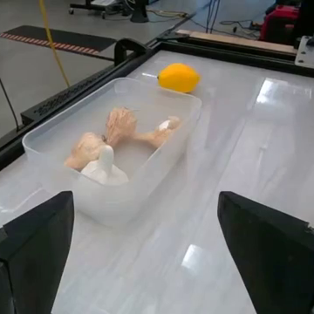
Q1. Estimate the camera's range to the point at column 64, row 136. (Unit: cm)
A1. Estimated at 32.3 cm.

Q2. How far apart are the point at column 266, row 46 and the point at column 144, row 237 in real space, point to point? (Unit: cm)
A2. Around 60.2 cm.

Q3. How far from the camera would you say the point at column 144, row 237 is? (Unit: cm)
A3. Depth: 27.5 cm.

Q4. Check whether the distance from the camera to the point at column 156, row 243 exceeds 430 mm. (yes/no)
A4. No.

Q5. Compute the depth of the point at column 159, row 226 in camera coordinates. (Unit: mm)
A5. Depth: 286 mm.

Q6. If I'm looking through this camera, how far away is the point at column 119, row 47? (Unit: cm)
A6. The depth is 63.0 cm.

